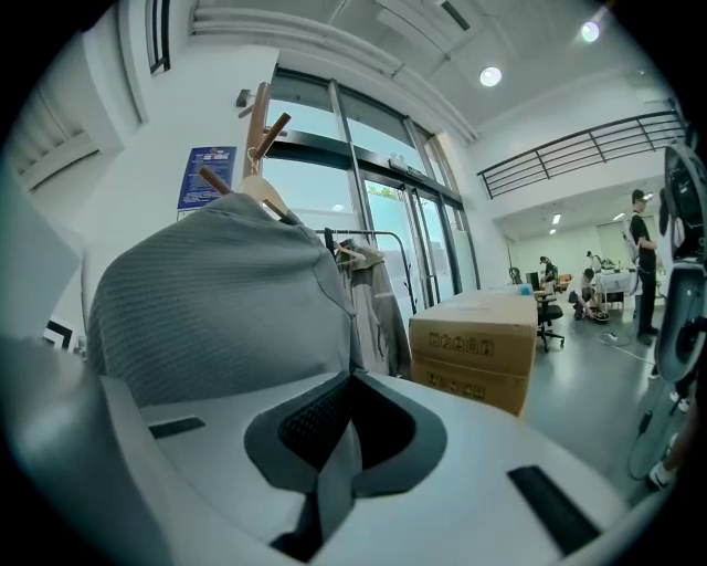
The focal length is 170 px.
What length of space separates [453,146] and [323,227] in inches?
154.99

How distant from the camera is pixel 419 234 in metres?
1.956

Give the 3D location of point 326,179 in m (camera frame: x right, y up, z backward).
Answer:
(-0.269, 1.047, -1.466)

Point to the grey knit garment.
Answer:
[220, 297]

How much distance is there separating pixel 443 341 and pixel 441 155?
4.467 m

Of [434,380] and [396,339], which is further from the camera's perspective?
[396,339]

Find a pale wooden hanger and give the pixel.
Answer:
(265, 197)

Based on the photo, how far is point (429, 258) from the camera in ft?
6.576

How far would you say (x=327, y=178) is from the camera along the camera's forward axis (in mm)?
1475

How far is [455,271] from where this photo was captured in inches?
94.36

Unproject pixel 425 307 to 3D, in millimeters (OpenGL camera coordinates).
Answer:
(860, -258, -1897)

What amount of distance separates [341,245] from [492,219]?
411.7 centimetres

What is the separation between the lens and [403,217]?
1920mm

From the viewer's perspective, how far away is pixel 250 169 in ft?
0.744

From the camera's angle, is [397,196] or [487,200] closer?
[397,196]

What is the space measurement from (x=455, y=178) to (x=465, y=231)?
1275mm

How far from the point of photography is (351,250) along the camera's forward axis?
0.913 m

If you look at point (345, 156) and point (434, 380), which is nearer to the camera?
point (434, 380)

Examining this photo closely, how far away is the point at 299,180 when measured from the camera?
1322 mm
